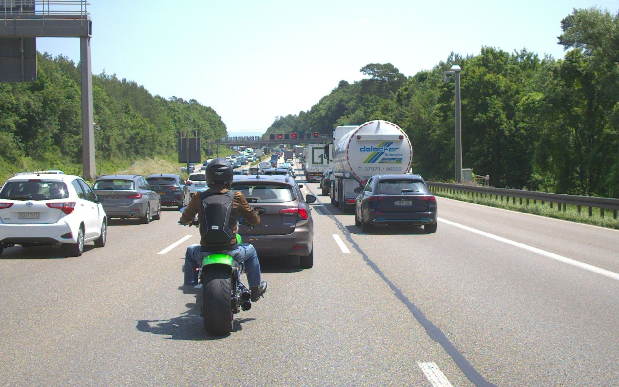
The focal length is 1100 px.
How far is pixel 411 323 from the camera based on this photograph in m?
11.3

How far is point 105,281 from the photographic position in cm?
1558

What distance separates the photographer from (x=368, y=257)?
1979cm

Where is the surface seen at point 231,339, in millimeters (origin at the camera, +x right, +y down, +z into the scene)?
(-681, 1333, 9906)

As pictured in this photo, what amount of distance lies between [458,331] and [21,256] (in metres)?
11.1

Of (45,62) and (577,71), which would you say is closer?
(45,62)

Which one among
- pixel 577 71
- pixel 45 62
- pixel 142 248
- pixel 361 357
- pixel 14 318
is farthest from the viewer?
pixel 577 71

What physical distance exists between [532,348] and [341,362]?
75.9 inches

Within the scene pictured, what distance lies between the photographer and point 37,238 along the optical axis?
754 inches

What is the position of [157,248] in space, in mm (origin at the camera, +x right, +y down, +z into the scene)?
(-2989, 1169, 21977)

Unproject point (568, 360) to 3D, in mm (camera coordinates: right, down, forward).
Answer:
(2176, 1411, 9196)

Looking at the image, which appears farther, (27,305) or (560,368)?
(27,305)

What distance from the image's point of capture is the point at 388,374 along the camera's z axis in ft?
27.7

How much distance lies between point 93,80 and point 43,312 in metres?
32.8

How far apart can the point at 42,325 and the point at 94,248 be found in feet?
36.0

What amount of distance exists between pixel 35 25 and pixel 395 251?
26681 millimetres

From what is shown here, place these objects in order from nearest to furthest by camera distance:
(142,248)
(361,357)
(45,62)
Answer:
(361,357) < (142,248) < (45,62)

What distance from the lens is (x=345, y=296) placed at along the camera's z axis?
1374 cm

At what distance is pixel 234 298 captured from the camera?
9.82 meters

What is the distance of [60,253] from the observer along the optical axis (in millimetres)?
20731

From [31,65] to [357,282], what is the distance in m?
32.6

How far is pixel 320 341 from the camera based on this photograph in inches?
401

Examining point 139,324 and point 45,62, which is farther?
point 45,62
